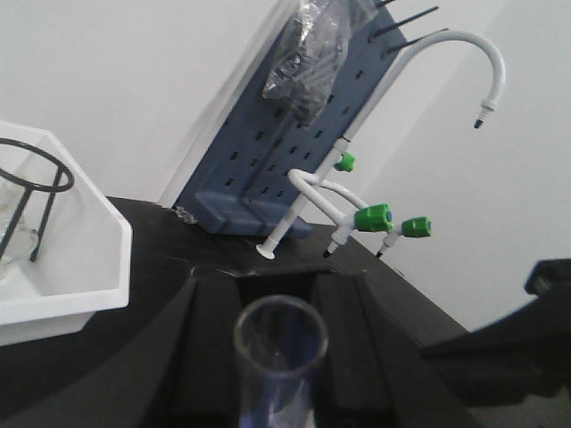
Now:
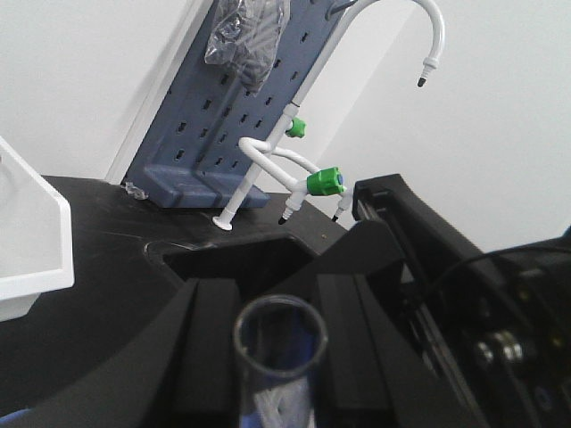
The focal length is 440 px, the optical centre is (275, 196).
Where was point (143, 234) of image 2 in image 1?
[190, 257]
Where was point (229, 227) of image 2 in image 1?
[272, 256]
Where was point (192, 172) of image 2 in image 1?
[239, 200]
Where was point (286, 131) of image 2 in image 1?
[335, 165]
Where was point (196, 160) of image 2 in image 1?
[244, 188]
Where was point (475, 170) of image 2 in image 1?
[530, 216]
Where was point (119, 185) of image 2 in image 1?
[170, 208]
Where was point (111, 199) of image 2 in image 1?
[162, 222]
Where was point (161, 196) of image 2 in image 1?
[209, 222]
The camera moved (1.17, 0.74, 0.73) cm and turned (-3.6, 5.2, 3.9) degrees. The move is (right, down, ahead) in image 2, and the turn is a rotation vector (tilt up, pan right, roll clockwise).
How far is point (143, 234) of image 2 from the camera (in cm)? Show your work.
In image 1: (190, 257)
Lens distortion: small
Without the rotation = (190, 257) rotated by (3.6, -5.2, -3.9) degrees = (152, 237)
Disparity in x = 152 − 143 = 9 px, too small to triangulate
Estimated depth ≈ 70.1 cm
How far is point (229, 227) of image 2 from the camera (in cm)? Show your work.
In image 1: (272, 256)
Lens distortion: small
Without the rotation = (272, 256) rotated by (3.6, -5.2, -3.9) degrees = (235, 230)
Disparity in x = 235 − 229 = 6 px, too small to triangulate
Estimated depth ≈ 90.2 cm
